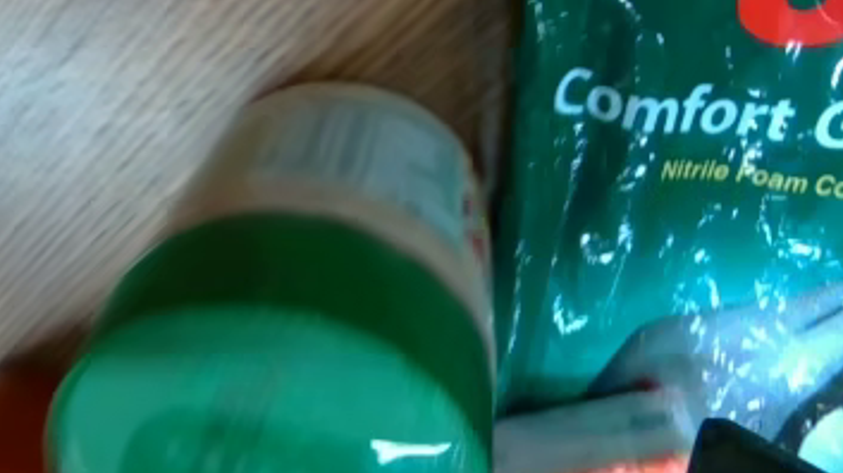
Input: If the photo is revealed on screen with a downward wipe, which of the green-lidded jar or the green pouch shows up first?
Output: The green pouch
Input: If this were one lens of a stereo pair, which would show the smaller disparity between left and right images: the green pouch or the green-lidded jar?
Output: The green pouch
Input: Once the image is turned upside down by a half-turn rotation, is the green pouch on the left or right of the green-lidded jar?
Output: Left
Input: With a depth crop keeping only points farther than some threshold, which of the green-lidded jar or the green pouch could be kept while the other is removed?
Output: The green pouch
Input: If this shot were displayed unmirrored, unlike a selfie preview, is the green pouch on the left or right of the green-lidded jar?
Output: Right
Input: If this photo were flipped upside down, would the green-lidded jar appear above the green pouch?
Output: Yes
